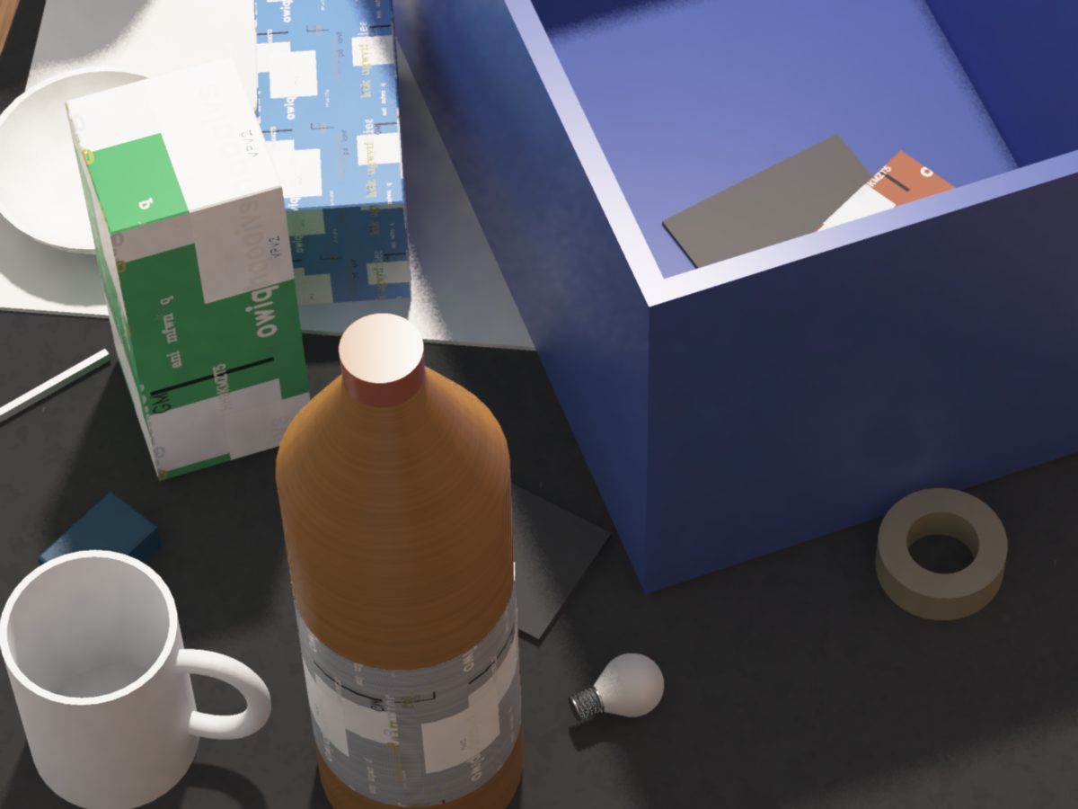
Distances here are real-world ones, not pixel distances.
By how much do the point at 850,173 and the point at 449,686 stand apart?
410mm

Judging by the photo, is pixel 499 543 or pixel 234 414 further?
pixel 234 414

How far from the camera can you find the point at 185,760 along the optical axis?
151.6cm

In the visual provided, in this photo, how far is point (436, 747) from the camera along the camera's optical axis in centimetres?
142.6

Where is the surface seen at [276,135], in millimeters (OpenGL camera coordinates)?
(-120, 122, -1615)

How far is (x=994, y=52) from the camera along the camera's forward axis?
167.1 cm

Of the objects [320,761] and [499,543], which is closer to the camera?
[499,543]

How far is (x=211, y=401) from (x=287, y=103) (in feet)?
0.50

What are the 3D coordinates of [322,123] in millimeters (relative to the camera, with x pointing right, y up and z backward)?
(-99, 128, -1618)

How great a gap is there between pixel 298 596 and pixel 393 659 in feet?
0.15

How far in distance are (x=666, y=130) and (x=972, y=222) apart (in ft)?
1.03

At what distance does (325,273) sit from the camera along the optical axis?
1.63 m

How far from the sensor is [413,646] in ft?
4.45

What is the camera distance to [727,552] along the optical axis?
5.120 ft

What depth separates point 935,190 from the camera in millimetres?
1630

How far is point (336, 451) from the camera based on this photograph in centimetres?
129.2

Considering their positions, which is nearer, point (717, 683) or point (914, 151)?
point (717, 683)

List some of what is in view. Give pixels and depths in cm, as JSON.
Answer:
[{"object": "bottle", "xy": [403, 581], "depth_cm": 131.5}]
